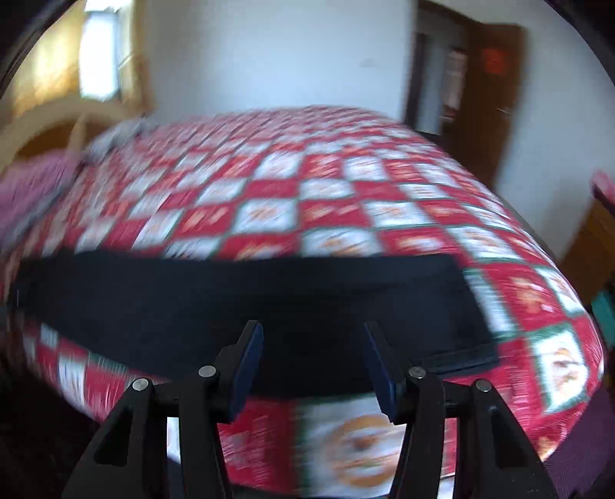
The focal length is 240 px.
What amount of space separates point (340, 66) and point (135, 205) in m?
2.280

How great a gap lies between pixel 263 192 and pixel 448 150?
2.995 metres

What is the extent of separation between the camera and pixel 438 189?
0.422 metres

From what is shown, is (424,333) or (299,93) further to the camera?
(299,93)

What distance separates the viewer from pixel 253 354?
3.87 inches

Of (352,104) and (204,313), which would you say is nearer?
(204,313)

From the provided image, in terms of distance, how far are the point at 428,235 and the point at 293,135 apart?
60.7 centimetres

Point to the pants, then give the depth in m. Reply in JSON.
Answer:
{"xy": [246, 307], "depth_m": 0.210}

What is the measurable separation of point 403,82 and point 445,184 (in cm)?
220.4

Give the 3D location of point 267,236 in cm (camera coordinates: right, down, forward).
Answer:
(-5.3, -3.5, 29.4)

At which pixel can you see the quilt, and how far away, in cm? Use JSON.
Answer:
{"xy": [346, 452], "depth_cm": 10.8}

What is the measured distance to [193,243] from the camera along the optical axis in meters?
0.294

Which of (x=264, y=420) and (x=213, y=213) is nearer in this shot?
(x=264, y=420)

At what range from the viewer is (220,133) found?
79.2cm

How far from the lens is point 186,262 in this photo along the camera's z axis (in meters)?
0.260

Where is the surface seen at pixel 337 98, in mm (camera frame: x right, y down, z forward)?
(273, -1647, 1909)

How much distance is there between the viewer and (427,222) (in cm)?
30.5

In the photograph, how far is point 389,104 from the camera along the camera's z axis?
1.934 metres

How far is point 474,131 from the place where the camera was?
179.5cm
